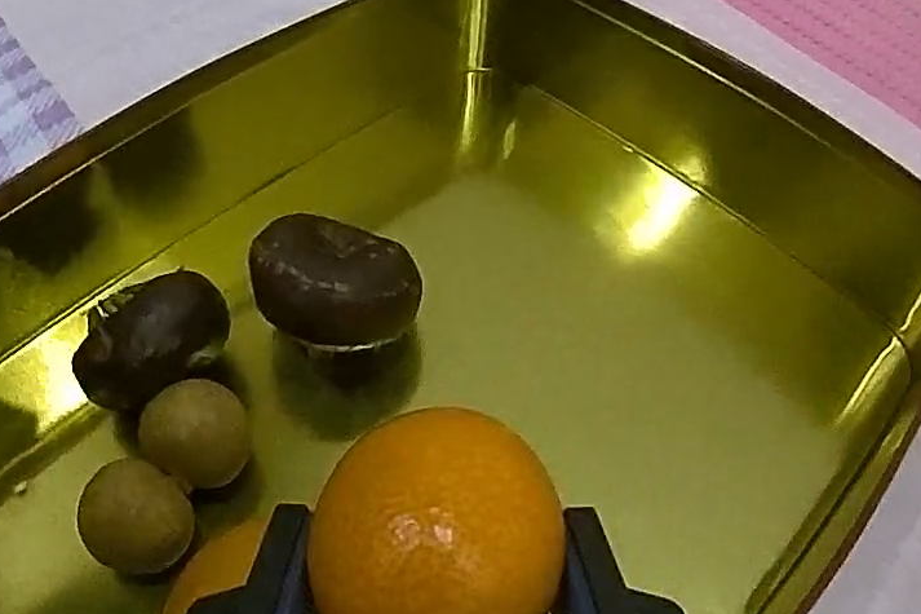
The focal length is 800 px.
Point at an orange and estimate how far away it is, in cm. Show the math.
Location: (434, 531)
Endpoints: (309, 545), (563, 545)
Apparent span = 563 - 309 = 254 px
Actual span: about 3.4 cm
Distance from the camera = focal length * actual span / apparent span = 800 * 3.4 / 254 = 10.7 cm
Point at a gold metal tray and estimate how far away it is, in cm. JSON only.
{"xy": [707, 297], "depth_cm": 20.7}
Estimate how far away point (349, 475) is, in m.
0.107
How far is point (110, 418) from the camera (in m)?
0.184
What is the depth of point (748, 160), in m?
0.209
